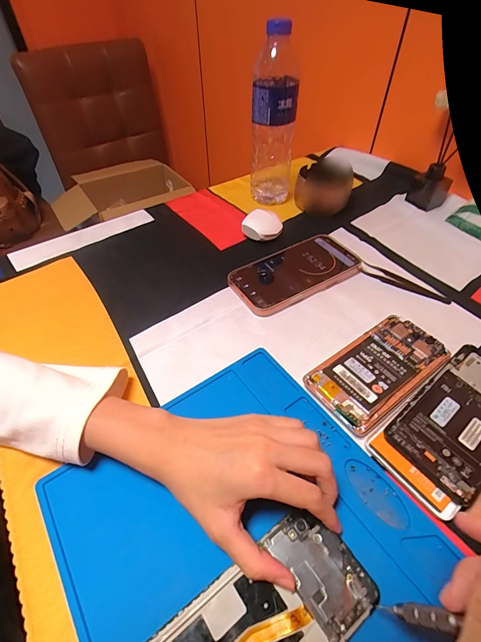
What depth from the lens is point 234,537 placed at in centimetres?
21.6

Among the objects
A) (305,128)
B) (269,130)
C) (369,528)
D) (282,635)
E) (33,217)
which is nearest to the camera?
(282,635)

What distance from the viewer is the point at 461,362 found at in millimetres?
321

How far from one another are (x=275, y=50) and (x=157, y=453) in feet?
1.595

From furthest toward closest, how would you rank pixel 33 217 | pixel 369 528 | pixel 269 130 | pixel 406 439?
pixel 33 217
pixel 269 130
pixel 406 439
pixel 369 528

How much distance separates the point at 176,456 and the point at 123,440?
43 mm

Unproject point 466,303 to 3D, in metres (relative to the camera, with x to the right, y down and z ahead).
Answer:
(0.270, -0.021, 0.394)

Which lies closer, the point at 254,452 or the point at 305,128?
the point at 254,452

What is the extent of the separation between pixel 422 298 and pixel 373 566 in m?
0.297

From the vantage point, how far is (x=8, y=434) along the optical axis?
25.9 cm

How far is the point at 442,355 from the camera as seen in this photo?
326mm

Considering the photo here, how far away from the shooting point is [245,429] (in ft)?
0.788

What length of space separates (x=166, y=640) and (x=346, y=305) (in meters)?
0.339

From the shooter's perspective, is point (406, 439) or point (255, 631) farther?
point (406, 439)

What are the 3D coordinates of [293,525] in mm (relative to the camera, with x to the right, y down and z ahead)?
(38, 146, 237)

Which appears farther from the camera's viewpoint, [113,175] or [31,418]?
[113,175]

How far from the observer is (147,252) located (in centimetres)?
47.2

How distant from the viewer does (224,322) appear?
0.374 metres

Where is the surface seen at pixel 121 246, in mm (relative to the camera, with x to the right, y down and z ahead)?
(-175, -110, 486)

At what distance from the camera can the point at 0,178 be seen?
2.988 ft

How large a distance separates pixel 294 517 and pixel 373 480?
2.83 inches

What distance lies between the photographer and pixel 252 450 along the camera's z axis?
0.732 feet

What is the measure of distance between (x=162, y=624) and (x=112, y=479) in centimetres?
10.1
